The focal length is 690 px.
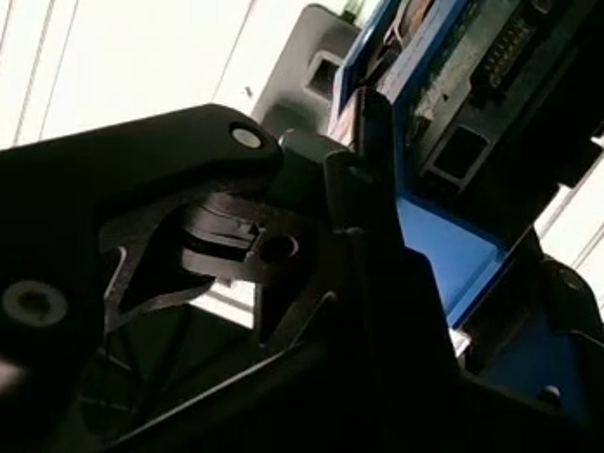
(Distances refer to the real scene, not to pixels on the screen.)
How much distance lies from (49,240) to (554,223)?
18.66 inches

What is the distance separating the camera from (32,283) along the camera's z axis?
7.3 cm

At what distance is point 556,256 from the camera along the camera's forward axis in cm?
51.3

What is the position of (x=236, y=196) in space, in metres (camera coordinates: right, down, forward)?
(-0.010, -0.005, 0.110)

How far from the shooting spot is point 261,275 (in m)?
0.114

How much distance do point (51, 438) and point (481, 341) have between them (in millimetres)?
83

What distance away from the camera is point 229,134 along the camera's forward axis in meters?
0.110

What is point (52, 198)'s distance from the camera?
8.4 cm

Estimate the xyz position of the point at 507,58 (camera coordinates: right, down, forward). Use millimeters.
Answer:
(38, -31, 122)

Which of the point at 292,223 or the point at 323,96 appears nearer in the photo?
the point at 292,223

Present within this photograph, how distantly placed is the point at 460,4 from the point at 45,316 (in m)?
0.108

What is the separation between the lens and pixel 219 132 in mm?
108

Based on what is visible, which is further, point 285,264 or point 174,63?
point 174,63

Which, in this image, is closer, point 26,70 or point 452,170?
point 452,170

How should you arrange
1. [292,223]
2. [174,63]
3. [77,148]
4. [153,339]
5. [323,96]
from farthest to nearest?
[153,339], [174,63], [323,96], [292,223], [77,148]

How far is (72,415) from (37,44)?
465mm

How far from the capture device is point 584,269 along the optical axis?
517 millimetres

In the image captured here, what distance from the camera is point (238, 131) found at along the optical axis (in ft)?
0.368

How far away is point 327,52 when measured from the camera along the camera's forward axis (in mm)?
412

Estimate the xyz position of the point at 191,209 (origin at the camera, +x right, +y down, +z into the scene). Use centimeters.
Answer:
(-1.6, -0.3, 10.7)

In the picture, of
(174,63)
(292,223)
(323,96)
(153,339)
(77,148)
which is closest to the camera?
(77,148)

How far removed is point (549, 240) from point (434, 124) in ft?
1.338

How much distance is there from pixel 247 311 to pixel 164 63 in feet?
0.700
